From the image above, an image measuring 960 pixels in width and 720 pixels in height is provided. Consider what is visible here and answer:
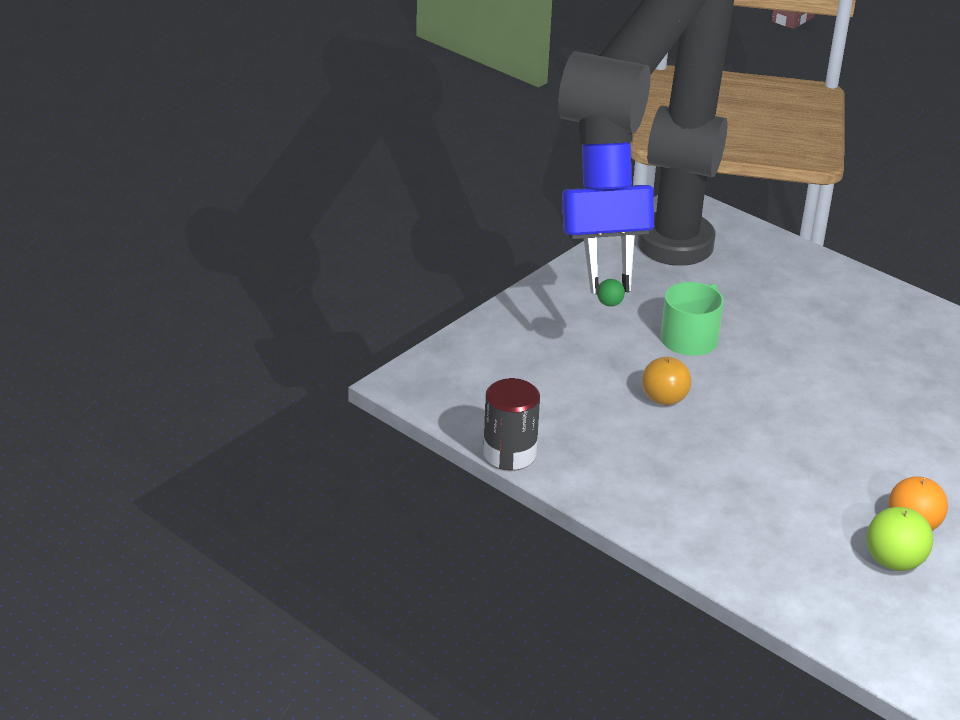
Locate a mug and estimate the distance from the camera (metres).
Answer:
(692, 318), 2.510 metres

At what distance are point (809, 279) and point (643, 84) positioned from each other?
1.837 ft

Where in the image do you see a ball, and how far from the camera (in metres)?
(611, 292), 2.381 metres

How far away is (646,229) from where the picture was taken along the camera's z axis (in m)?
2.38

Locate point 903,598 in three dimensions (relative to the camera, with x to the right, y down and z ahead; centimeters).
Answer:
(53.9, 30.3, 214.0)

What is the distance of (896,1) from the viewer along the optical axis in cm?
520.4

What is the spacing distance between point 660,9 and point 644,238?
46.6 centimetres

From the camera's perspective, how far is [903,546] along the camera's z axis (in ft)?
6.99

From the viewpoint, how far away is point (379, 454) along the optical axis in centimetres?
336.3

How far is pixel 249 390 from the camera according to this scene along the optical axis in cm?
351.9

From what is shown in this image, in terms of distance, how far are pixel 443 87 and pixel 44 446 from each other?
176.9cm

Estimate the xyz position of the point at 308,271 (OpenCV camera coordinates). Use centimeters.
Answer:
(-39.6, -20.5, 388.9)

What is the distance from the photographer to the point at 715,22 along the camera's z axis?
8.396 ft

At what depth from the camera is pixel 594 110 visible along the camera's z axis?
232.1 cm

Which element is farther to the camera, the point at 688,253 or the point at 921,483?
the point at 688,253

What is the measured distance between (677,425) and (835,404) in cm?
24.4

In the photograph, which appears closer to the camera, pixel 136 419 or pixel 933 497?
pixel 933 497

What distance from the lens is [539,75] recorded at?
4638 mm

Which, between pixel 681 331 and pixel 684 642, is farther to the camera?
pixel 684 642
